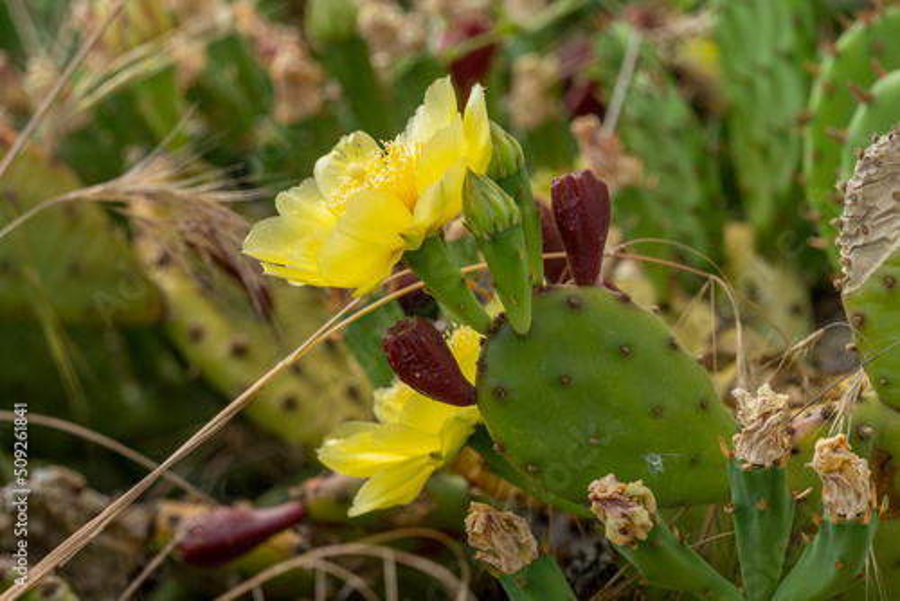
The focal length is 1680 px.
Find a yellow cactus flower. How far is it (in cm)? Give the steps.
Location: (377, 197)
Opposite edges: (270, 274), (486, 114)
Size in pixels = √((486 − 270)² + (274 − 114)²) = 269 px
Real size ≈ 6.3 cm
Distance = focal length × real size / size in pixels = 1680 × 6.3 / 269 = 39.3 cm
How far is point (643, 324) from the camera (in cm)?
40.5
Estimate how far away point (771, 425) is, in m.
0.37
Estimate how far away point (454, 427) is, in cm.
41.2
